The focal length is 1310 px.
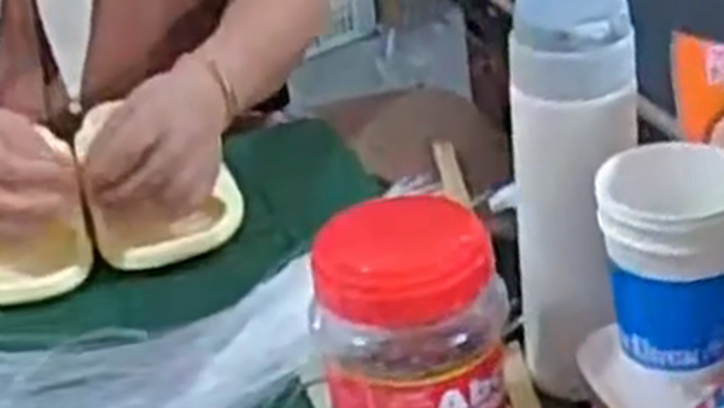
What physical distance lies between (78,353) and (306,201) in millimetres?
315

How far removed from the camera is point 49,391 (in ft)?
2.366

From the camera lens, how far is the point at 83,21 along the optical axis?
1109 mm

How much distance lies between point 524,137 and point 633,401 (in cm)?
15.3

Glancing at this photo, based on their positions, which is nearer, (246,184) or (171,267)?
(171,267)

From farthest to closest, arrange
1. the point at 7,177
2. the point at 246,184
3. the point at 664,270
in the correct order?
1. the point at 246,184
2. the point at 7,177
3. the point at 664,270

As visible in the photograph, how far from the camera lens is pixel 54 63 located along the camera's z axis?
111.0 cm

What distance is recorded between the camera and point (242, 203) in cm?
97.8

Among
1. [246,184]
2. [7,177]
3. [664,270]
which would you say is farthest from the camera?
[246,184]

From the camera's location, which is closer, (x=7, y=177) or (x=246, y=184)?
(x=7, y=177)

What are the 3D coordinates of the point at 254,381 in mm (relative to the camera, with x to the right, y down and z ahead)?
(-63, 104, 772)

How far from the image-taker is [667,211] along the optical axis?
23.38 inches

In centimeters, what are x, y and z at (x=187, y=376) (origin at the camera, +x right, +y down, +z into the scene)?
(-10.1, 10.0, 76.6)

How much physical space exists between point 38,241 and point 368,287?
1.185 feet

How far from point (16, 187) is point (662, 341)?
1.536ft

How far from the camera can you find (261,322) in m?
0.806

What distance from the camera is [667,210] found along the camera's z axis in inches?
23.38

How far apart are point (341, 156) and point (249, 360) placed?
293 mm

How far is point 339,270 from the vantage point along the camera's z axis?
0.619 meters

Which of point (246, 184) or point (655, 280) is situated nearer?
point (655, 280)

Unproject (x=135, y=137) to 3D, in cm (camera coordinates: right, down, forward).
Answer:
(-15.5, -4.6, 91.7)

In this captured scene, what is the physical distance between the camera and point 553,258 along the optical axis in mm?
707

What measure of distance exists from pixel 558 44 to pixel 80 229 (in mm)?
414
